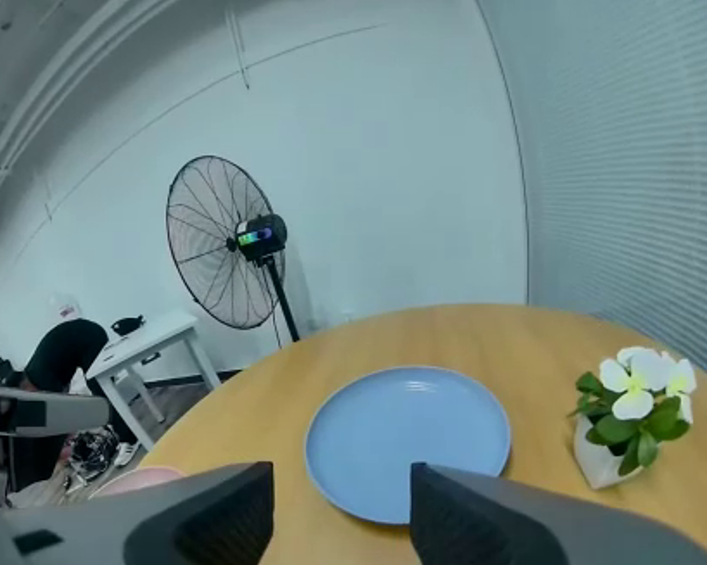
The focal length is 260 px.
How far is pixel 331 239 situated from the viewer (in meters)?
1.618

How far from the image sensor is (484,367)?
1.323 ft

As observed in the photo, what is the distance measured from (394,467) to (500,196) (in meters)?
1.456

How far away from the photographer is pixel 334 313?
1.753 meters

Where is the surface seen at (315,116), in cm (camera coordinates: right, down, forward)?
(-20.6, -96.9, 144.4)

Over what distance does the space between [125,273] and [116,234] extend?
36.2cm

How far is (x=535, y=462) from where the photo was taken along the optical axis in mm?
216

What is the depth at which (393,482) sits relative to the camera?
0.757ft

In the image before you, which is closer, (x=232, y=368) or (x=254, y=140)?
(x=254, y=140)

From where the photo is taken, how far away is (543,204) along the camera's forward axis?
3.592ft

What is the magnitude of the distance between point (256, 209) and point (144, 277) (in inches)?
61.41

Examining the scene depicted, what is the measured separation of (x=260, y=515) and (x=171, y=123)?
2.304 m

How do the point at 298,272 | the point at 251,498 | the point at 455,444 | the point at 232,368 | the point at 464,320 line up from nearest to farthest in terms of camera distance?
the point at 251,498 < the point at 455,444 < the point at 464,320 < the point at 298,272 < the point at 232,368

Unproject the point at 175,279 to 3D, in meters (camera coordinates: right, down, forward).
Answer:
(-1.403, -0.078, 1.847)

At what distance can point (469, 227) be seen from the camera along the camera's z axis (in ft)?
4.607

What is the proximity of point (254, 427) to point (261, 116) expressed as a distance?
1739mm

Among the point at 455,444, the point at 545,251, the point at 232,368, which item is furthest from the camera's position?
the point at 232,368

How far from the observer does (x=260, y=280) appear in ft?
3.789

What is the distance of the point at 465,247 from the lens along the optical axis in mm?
1438

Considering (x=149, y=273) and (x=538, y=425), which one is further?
(x=149, y=273)

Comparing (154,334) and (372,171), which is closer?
(154,334)

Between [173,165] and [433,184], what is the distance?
172.9cm

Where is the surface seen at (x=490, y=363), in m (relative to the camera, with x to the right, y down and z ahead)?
(0.237, 0.131, 0.408)
